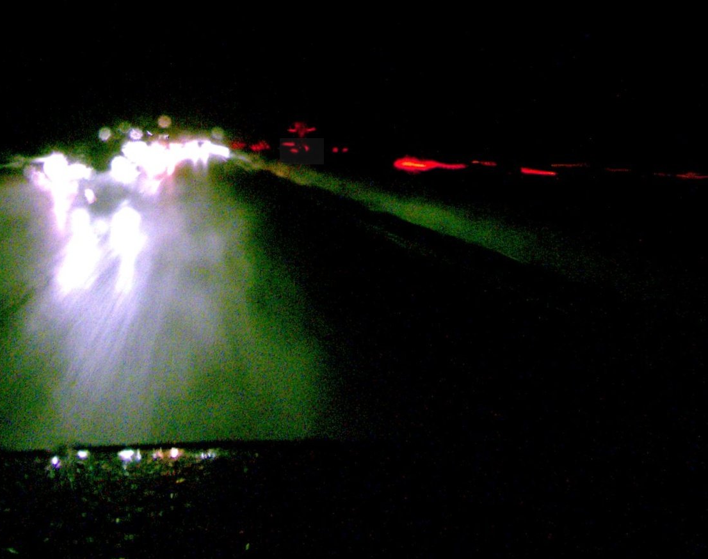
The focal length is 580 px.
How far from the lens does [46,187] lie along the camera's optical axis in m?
21.7

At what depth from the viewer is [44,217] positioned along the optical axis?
42.4 ft

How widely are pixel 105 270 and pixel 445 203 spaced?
4678 mm

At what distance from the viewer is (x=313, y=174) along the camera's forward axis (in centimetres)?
1642

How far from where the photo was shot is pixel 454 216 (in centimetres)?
869

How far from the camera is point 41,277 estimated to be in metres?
7.16

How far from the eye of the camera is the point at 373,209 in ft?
35.7

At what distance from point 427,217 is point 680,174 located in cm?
1612

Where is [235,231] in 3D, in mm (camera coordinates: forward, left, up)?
(10979, 2157, 842)

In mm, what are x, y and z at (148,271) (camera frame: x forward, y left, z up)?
(7434, 2627, 26)

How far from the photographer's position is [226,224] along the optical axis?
39.0 ft

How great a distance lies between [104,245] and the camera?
9276 mm

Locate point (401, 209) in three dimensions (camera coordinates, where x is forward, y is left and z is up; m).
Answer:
(9.65, -0.75, 1.10)

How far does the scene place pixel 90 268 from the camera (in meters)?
7.65

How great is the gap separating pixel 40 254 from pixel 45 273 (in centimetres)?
147
